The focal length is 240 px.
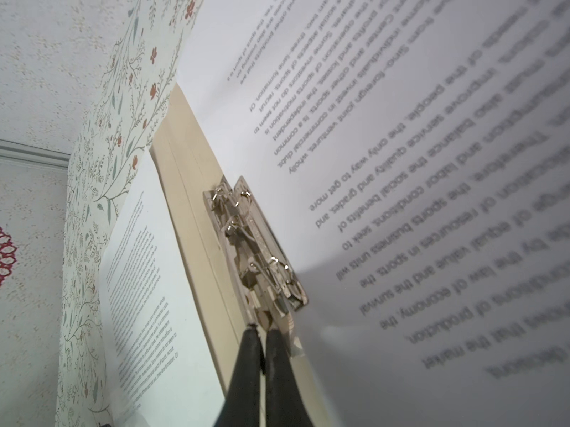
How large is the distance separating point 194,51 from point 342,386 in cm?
22.2

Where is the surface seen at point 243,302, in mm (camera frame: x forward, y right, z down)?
(113, -20, 40)

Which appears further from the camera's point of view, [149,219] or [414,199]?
[149,219]

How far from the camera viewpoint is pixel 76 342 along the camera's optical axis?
368mm

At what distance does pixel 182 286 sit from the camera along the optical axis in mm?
164

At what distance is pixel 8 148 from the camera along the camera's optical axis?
0.515 meters

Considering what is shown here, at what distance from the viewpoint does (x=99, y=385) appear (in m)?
0.274

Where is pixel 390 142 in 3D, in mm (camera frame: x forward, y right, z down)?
(85, 35, -23)

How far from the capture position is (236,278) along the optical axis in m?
0.117

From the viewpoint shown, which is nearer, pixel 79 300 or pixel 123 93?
pixel 123 93

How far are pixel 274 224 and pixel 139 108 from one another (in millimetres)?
246

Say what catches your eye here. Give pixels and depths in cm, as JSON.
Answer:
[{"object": "small metal fastener", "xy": [250, 254], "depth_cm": 11.5}]

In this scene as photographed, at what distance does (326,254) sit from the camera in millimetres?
95

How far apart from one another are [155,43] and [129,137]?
103 millimetres

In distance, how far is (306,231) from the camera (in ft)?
0.333

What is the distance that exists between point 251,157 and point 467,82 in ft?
0.288

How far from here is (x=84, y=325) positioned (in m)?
0.342

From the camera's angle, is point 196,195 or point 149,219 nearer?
point 196,195
